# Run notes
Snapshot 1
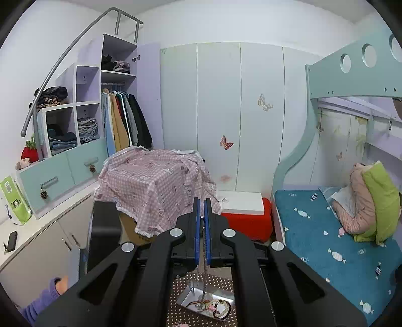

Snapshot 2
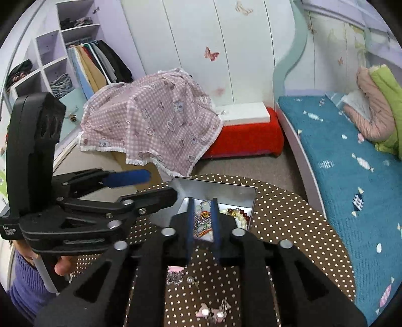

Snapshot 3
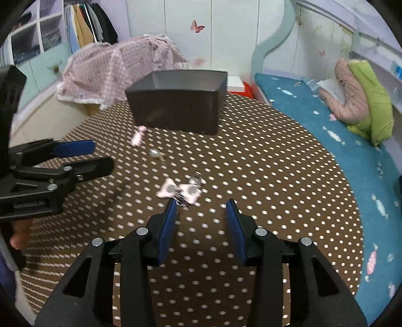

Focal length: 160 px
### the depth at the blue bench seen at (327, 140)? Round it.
24 inches

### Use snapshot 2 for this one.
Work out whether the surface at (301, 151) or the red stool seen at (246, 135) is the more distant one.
the red stool seen at (246, 135)

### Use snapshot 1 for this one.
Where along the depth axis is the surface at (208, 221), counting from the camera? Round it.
4 inches

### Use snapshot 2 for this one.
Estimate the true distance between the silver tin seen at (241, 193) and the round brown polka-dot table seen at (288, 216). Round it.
4 inches

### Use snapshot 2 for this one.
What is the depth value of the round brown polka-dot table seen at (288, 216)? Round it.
9 inches

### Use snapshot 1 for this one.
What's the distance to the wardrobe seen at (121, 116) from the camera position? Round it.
43 inches

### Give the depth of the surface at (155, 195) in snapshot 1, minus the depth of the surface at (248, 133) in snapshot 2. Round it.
-12 inches

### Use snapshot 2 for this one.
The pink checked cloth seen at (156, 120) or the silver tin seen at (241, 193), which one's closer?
the silver tin

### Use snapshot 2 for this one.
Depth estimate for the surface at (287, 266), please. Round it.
2 inches

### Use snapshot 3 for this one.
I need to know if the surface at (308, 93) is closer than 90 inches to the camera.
yep

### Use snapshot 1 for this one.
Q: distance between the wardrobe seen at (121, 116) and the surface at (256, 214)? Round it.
55 inches

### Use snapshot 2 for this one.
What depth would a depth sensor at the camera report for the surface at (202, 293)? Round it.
7 inches

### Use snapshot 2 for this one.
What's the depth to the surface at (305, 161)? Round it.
27 inches

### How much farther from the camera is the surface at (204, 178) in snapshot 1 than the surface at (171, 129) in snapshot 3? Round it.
41 inches

